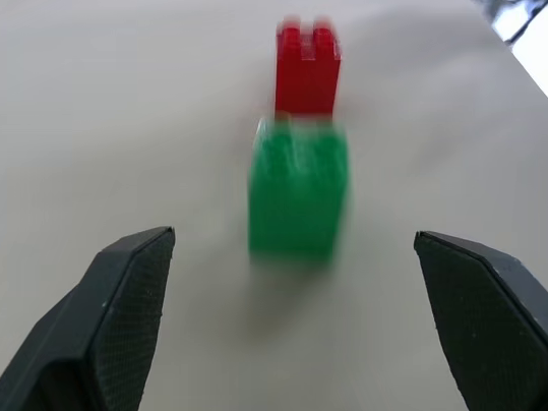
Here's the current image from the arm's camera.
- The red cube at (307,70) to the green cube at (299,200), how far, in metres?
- roughly 0.097 m
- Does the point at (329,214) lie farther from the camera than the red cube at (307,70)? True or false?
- false
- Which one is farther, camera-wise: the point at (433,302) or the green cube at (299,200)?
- the green cube at (299,200)
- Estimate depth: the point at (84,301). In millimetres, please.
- roughly 64 mm
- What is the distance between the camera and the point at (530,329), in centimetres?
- roughly 6.2 cm
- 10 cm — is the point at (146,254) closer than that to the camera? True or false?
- true
